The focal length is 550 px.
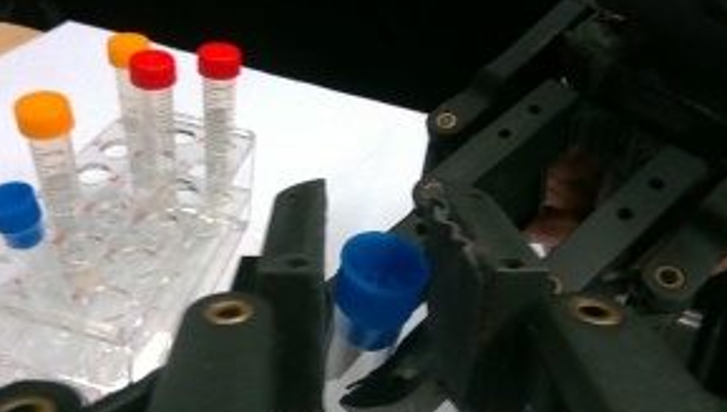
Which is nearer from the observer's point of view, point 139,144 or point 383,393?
point 383,393

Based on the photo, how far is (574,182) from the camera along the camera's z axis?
175mm

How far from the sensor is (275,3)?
971 millimetres

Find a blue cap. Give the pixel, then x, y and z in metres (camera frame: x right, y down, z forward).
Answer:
[378, 282], at (0.003, 0.014, 0.098)

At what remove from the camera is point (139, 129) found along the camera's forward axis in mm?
289

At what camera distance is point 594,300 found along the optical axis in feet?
0.24

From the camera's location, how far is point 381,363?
111 millimetres

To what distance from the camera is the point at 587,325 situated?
69 mm

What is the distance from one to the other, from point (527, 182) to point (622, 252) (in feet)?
0.14

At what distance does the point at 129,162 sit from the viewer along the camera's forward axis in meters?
0.27

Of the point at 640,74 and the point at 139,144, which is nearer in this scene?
the point at 640,74

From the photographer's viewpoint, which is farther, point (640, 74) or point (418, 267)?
point (640, 74)

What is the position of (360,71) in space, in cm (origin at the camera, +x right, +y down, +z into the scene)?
(-0.6, -23.7, 96.8)

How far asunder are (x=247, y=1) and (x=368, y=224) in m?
0.76

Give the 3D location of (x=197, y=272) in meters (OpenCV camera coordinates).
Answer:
(-0.089, 0.036, 0.287)

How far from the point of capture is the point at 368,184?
41.1 centimetres

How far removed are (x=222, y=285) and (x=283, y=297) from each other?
0.25m

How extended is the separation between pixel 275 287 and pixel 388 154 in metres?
0.38

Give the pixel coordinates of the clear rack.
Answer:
(96, 312)
